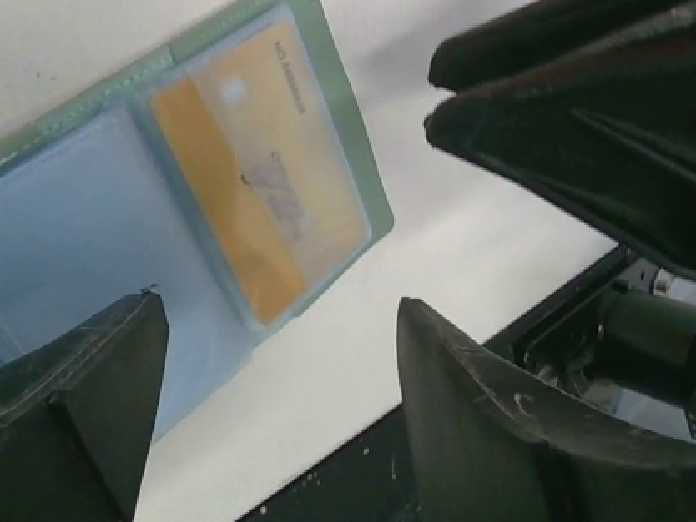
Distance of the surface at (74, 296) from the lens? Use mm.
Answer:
approx. 172 millimetres
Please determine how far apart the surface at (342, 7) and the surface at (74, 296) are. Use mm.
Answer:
approx. 132 millimetres
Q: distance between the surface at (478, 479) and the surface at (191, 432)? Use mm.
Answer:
approx. 160 millimetres
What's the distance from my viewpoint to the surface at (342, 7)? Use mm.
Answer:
approx. 224 millimetres
